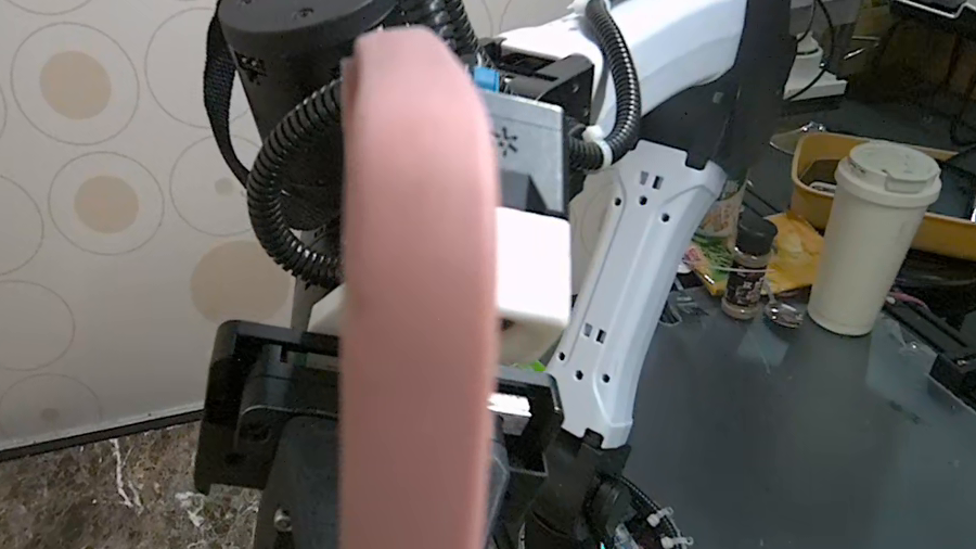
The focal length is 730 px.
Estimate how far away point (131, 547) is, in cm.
63.0
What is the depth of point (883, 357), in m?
0.782
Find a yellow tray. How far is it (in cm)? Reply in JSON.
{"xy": [955, 238], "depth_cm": 108.4}
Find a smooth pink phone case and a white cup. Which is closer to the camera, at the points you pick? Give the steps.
Smooth pink phone case: pixel (421, 156), depth ≈ 5.7 cm
White cup: pixel (884, 175), depth ≈ 72.8 cm
Depths: 5.7 < 72.8
Answer: smooth pink phone case
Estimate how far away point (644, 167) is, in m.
0.486
